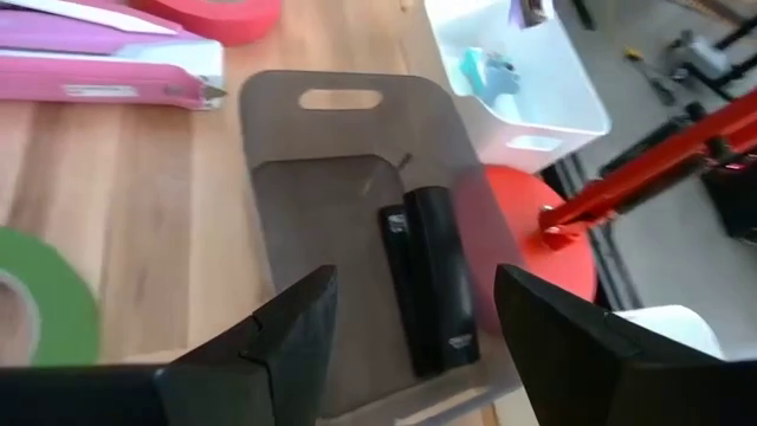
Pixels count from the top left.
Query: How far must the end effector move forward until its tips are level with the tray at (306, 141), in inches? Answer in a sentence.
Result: For the fingertips to be even with the tray at (306, 141), the arm must advance 7.1 inches.
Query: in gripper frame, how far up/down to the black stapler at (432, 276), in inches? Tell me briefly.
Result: It's 2.5 inches down.
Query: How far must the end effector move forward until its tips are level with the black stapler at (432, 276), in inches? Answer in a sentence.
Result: For the fingertips to be even with the black stapler at (432, 276), the arm must advance 4.4 inches.
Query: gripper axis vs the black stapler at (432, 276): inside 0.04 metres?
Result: no
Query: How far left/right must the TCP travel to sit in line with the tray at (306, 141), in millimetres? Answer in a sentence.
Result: Seen from the wrist camera, the tray at (306, 141) is offset from the fingertips by 68 millimetres left.
